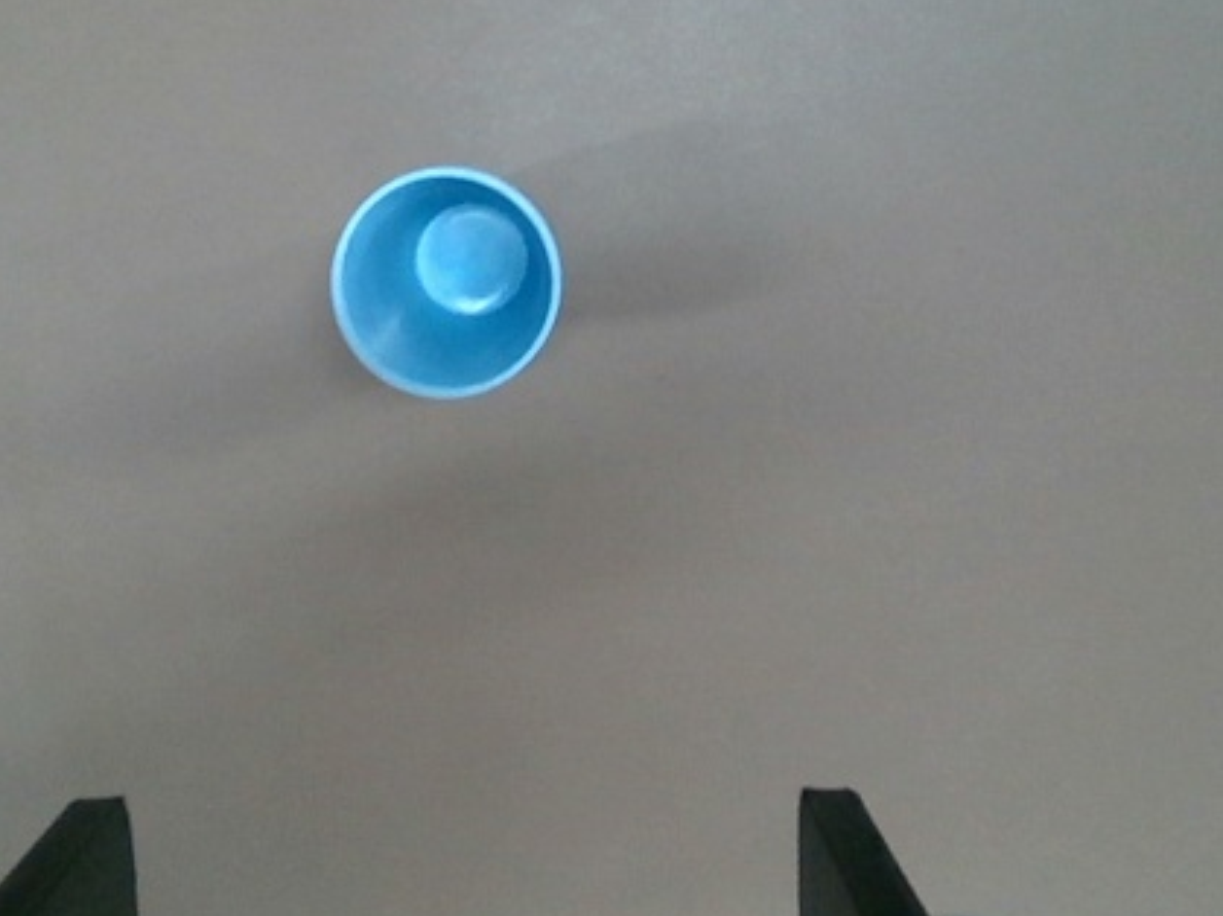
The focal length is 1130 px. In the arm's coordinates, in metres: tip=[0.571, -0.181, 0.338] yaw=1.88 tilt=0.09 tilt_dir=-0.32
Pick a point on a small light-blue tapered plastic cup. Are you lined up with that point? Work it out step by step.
Small light-blue tapered plastic cup: pixel (448, 264)
Where the gripper would land: (549, 389)
Gap right in the image ≈ -0.042 m
Gap up in the image ≈ 0.058 m
Image right, in the arm's axes = (cos(yaw), sin(yaw)) = (cos(1.88), sin(1.88)) = (-0.304, 0.953)
Image up, in the arm's axes = (-sin(yaw), cos(yaw)) = (-0.953, -0.304)
Move = gap right · image right + gap up · image up = -0.042 · (-0.304, 0.953) + 0.058 · (-0.953, -0.304) = (-0.043, -0.058) m
Goal = tip + move = (0.571, -0.181) + (-0.043, -0.058) = (0.528, -0.239) m
Distance to move = √((-0.043)² + (-0.058)²) = 0.072 m
Lined up (within 0.02 m)? 0.072 ≥ 0.02, so no
